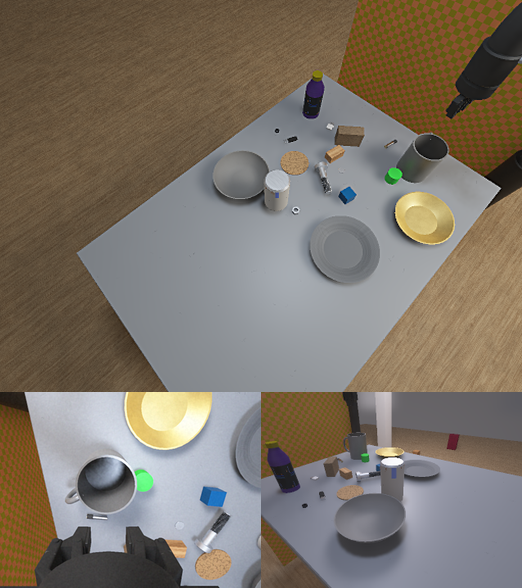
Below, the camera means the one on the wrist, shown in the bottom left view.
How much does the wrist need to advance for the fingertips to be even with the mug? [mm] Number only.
232
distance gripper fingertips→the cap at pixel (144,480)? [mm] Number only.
217
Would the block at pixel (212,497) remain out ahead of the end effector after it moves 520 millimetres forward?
No.
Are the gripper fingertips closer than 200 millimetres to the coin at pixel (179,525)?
No.
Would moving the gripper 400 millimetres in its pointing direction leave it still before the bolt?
No.
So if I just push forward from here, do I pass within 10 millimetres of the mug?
No.
